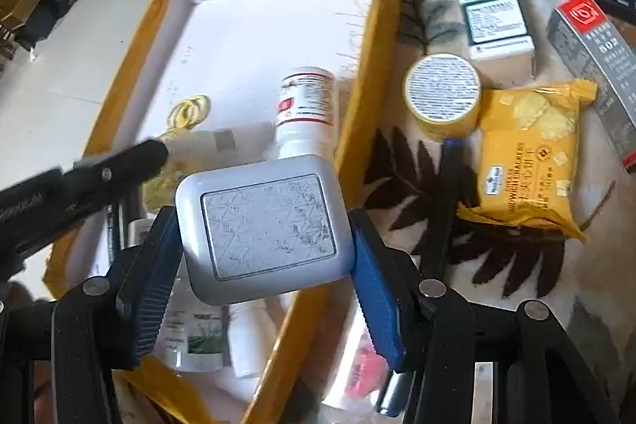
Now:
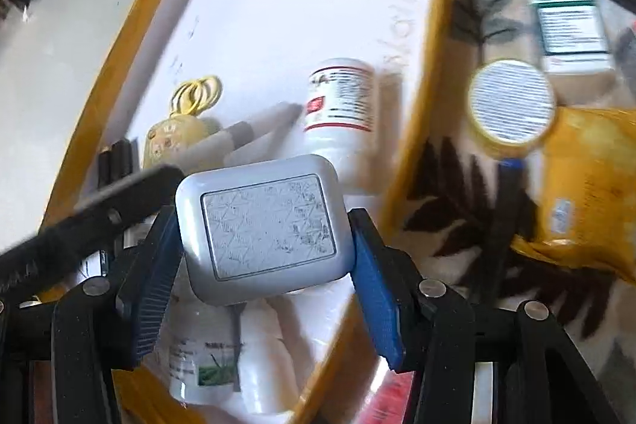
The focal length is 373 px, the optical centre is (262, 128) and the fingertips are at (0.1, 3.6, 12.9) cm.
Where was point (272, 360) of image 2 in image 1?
[257, 328]
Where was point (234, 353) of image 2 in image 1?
[222, 325]
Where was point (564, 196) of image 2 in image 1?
[497, 163]
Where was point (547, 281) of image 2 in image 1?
[498, 245]
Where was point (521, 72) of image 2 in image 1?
[451, 63]
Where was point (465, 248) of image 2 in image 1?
[418, 221]
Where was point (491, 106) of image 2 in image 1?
[424, 93]
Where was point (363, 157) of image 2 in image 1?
[326, 146]
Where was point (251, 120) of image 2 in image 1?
[234, 127]
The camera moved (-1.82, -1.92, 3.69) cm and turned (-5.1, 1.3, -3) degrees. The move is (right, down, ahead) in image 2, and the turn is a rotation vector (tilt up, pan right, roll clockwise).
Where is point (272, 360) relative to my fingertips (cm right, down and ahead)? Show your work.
Same point in image 1: (257, 328)
Lens distortion: too large to triangulate
Depth by eye ≈ 14.7 cm
Right of the camera ≈ 0.4 cm
Down from the camera ≈ 10.6 cm
From the fingertips = (right, down, depth) - fingertips = (0.4, 10.6, 14.7) - (0.1, 3.6, 12.9) = (0.3, 7.0, 1.8) cm
Is that point where the fingertips would close? no
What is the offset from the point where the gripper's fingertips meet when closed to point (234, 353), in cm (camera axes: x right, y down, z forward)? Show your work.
Same point in image 1: (222, 325)
Lens distortion: too large to triangulate
Depth by eye ≈ 15.7 cm
Right of the camera ≈ -1.4 cm
Down from the camera ≈ 10.9 cm
From the fingertips = (right, down, depth) - fingertips = (-1.4, 10.9, 15.7) - (0.1, 3.6, 12.9) = (-1.5, 7.3, 2.8) cm
Is that point where the fingertips would close? no
